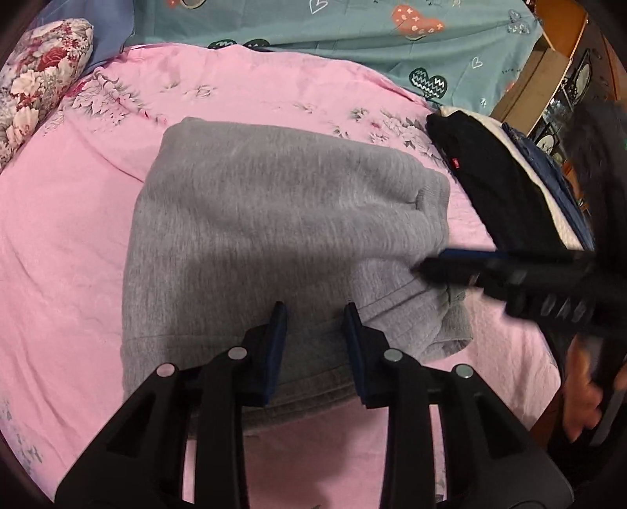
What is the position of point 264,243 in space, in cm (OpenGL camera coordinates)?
(-2.5, 0.3, -12.2)

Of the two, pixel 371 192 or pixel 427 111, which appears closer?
pixel 371 192

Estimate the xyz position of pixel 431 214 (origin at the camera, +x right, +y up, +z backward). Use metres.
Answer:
(0.087, 0.025, -0.163)

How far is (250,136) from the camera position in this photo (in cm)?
14.4

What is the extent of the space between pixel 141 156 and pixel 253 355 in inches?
10.04

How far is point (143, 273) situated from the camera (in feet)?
0.335

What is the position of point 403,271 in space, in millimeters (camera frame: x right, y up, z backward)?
(57, -14, -145)

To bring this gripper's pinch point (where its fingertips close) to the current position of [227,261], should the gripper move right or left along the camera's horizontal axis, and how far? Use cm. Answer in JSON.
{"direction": "left", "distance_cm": 4.4}

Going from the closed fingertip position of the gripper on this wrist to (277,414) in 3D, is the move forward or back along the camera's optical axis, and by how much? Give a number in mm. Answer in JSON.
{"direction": "back", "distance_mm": 34}

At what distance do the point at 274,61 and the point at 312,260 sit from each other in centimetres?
48.9

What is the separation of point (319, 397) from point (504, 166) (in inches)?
22.44

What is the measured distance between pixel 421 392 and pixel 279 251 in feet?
0.301

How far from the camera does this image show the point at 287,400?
0.098m

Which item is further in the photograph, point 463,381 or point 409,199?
point 409,199

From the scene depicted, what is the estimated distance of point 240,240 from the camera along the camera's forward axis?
121 millimetres

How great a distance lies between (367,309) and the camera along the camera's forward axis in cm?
12.9

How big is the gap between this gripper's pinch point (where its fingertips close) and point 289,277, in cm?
2.5

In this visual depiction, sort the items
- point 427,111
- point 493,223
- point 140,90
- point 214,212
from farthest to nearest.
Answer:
point 427,111, point 493,223, point 140,90, point 214,212

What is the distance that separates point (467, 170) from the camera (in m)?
0.397

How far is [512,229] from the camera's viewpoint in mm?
339

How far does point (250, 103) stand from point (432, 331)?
370mm

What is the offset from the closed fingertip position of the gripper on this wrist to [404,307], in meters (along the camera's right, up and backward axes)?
(0.054, -0.001, -0.003)

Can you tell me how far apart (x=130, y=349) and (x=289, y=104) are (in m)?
0.385

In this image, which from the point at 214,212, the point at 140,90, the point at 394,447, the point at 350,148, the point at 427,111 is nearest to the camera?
the point at 394,447

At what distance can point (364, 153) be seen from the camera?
153 millimetres

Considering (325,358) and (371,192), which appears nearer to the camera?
(325,358)

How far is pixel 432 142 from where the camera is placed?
463 millimetres
